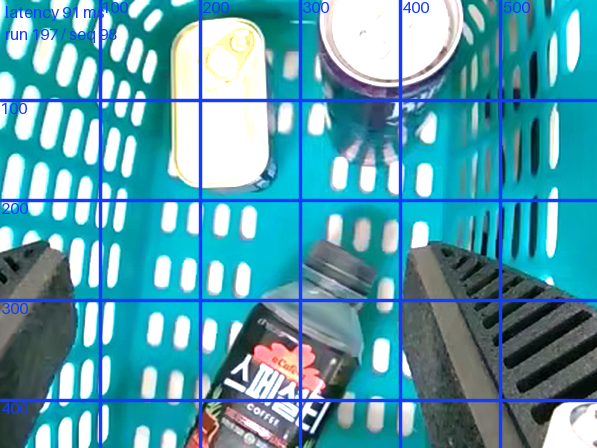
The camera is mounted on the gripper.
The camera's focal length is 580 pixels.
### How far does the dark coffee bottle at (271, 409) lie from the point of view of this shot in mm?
Approx. 293 mm.

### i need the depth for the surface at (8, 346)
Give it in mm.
Approx. 87 mm.

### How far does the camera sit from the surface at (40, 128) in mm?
Approx. 273 mm.

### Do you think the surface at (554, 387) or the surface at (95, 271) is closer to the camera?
The surface at (554, 387).

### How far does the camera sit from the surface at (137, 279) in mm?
Approx. 373 mm.

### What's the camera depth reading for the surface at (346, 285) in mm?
Approx. 313 mm.

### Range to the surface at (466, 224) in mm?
Approx. 322 mm.

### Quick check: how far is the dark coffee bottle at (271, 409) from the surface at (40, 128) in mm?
Approx. 181 mm.

